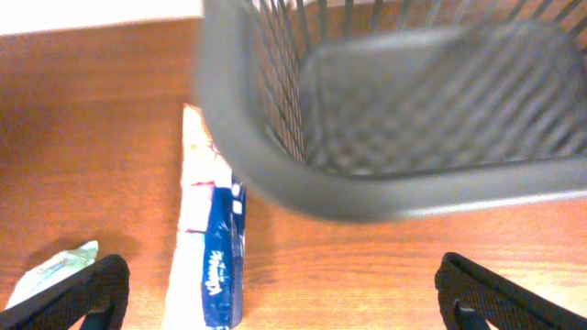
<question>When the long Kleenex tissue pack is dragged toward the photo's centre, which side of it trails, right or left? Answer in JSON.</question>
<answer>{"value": "left"}</answer>
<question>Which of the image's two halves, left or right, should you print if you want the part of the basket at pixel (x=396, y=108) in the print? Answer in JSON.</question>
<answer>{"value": "right"}</answer>
